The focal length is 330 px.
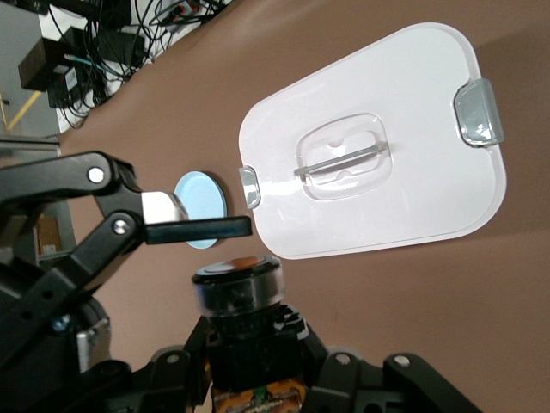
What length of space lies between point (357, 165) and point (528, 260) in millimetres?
269

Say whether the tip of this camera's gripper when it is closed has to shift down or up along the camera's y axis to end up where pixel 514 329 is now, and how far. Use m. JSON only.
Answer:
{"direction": "down", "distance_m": 0.110}

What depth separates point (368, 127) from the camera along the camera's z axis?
1.299 ft

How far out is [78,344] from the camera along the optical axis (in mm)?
118

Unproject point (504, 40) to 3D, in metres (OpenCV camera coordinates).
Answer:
(0.298, -0.219, 0.432)

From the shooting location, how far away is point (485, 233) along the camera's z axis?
1.530 feet

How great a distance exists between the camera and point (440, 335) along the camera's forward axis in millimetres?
515

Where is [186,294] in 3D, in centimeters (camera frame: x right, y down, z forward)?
(-23.5, 22.6, 86.4)

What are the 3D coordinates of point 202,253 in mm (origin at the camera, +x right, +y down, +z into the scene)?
(-183, 111, 813)

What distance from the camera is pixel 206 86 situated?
751 millimetres

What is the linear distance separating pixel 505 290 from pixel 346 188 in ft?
0.894

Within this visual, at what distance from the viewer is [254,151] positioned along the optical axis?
1.631 ft

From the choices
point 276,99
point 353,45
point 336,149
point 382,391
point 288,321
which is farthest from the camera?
point 353,45

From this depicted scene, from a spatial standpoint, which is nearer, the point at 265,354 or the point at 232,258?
the point at 265,354

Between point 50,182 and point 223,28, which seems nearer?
point 50,182

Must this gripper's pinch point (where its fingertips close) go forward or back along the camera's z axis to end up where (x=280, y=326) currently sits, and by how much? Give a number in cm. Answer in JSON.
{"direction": "back", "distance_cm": 4.0}

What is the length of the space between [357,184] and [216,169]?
1.393 feet

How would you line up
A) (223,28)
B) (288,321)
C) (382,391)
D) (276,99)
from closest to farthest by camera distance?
(382,391) → (288,321) → (276,99) → (223,28)

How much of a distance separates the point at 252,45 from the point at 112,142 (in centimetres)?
57.9

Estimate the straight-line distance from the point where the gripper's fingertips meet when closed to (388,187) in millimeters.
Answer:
277

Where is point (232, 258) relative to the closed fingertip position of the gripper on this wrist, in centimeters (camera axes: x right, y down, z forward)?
(-9.0, 5.5, 59.2)

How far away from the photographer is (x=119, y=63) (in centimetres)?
91.3

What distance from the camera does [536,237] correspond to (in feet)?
1.421

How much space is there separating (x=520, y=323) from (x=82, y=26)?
1306mm

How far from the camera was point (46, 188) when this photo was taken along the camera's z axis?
0.129 m

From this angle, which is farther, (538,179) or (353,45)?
(353,45)

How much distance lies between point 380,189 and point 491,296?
0.247m
